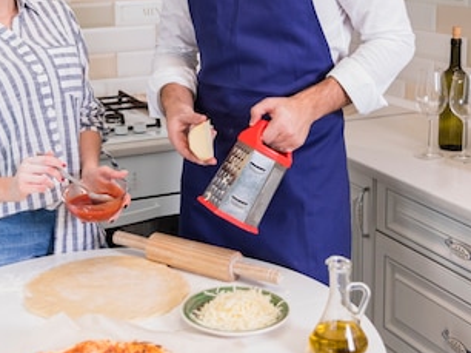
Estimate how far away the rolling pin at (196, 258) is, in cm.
162.3
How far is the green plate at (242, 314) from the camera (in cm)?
143.7
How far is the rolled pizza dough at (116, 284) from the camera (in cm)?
155.4
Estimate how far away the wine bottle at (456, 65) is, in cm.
236.1
